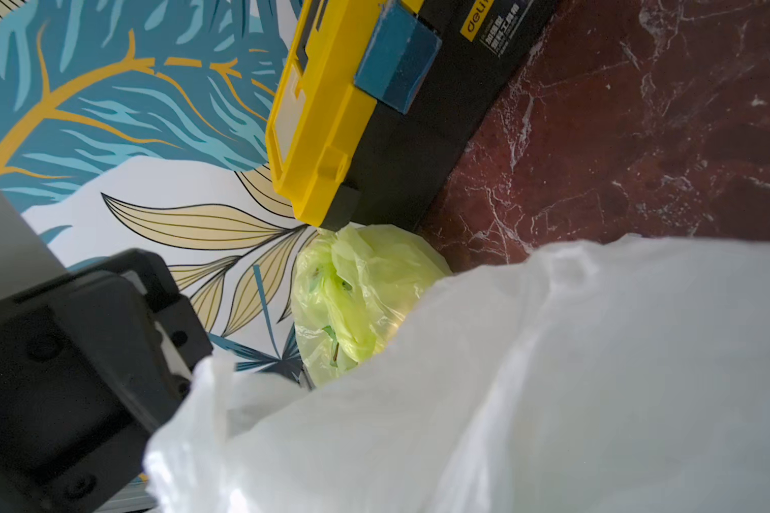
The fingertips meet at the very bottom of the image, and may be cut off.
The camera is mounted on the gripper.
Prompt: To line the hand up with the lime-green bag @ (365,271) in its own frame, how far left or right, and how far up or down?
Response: left by 48 mm, down by 36 mm

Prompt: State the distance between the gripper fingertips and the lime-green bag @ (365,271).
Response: 248 mm

